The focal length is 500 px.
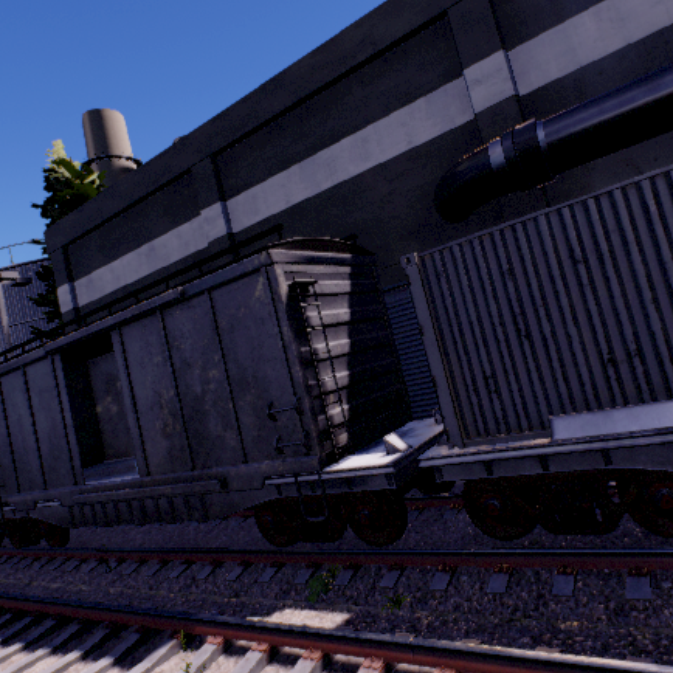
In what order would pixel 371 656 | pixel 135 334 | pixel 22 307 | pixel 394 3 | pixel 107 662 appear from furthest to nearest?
1. pixel 22 307
2. pixel 394 3
3. pixel 135 334
4. pixel 107 662
5. pixel 371 656

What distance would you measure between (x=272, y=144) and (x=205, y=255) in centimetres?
420

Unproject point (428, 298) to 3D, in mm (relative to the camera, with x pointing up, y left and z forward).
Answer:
(523, -1252, 6520)

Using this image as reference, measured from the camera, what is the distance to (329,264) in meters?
8.69

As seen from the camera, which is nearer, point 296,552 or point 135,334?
point 296,552

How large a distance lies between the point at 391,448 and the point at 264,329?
265cm

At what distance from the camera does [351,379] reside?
27.8 ft

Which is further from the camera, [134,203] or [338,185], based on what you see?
[134,203]

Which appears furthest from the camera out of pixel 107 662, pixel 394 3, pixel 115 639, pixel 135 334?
pixel 394 3

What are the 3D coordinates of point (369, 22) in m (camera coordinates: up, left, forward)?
(7.61, -0.83, 11.52)

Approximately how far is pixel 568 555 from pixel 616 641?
1.25 metres

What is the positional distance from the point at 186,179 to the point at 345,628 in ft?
46.8

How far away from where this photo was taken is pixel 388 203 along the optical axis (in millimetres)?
12043

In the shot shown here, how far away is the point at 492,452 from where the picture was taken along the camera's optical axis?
19.7ft

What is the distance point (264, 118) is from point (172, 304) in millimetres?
7336

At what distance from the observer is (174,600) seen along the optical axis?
336 inches

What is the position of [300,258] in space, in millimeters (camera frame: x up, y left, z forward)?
(1294, 560, 8079)

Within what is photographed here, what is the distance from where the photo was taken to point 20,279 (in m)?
23.2

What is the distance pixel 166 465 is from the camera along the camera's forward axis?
31.6ft

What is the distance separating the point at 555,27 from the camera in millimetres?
9336

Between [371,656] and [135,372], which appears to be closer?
[371,656]

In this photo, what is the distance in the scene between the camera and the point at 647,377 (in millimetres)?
5100

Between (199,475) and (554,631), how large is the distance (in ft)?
20.2
